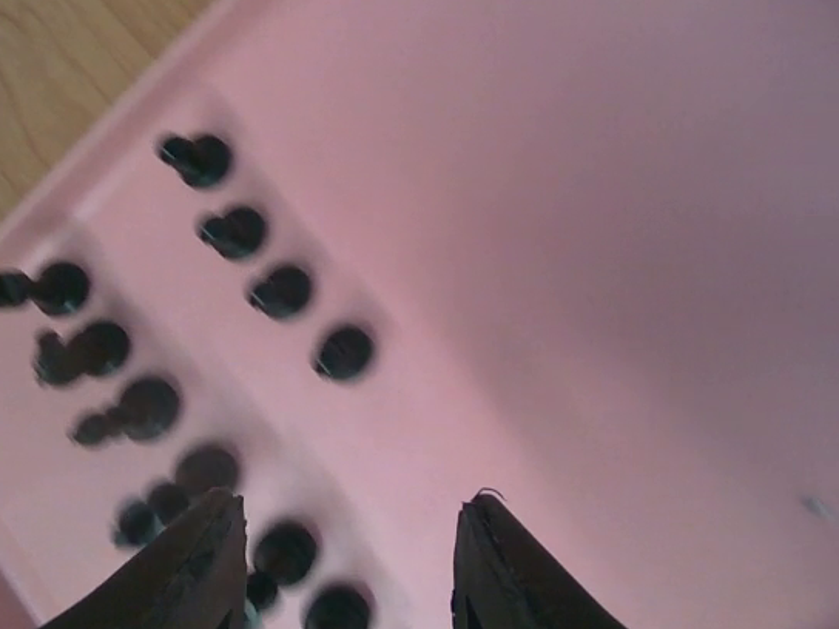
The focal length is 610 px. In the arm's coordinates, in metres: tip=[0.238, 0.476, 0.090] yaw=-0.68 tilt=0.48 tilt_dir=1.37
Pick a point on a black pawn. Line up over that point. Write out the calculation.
Black pawn: pixel (202, 158)
Spot straight below the gripper: (417, 430)
Error right in the image ≈ -0.056 m
Error up in the image ≈ 0.073 m
Image right, in the arm's axes = (cos(yaw), sin(yaw)) = (cos(-0.68), sin(-0.68)) = (0.778, -0.629)
Image up, in the arm's axes = (-sin(yaw), cos(yaw)) = (0.629, 0.778)
Move = error right × image right + error up × image up = -0.056 × (0.778, -0.629) + 0.073 × (0.629, 0.778) = (0.002, 0.092) m
Target = tip + move = (0.238, 0.476) + (0.002, 0.092) = (0.240, 0.568) m
Distance to move = √(0.002² + 0.092²) = 0.092 m
Lined up already (within 0.02 m)? 0.092 ≥ 0.02, so no
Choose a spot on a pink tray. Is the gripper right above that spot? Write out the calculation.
Pink tray: pixel (549, 162)
Spot straight below the gripper: (417, 430)
Error right in the image ≈ 0.034 m
Error up in the image ≈ 0.070 m
Image right, in the arm's axes = (cos(yaw), sin(yaw)) = (cos(-0.68), sin(-0.68)) = (0.778, -0.629)
Image up, in the arm's axes = (-sin(yaw), cos(yaw)) = (0.629, 0.778)
Move = error right × image right + error up × image up = 0.034 × (0.778, -0.629) + 0.070 × (0.629, 0.778) = (0.070, 0.033) m
Target = tip + move = (0.238, 0.476) + (0.070, 0.033) = (0.308, 0.509) m
Distance to move = √(0.070² + 0.033²) = 0.077 m
Lined up (within 0.02 m)? 0.077 ≥ 0.02, so no
